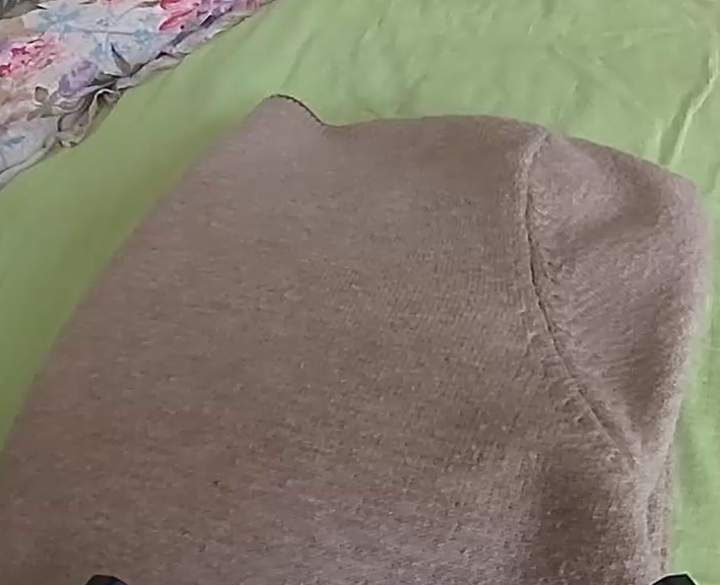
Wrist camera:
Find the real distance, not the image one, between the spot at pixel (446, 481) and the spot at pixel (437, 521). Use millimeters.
~10 mm
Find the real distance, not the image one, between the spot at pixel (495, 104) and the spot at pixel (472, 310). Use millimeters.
~212 mm
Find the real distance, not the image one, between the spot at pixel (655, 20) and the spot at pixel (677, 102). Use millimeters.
~105 mm
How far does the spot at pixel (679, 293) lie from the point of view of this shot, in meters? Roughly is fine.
~0.19 m
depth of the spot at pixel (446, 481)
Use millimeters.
~149 mm
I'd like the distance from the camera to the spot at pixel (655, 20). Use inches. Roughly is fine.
~15 in
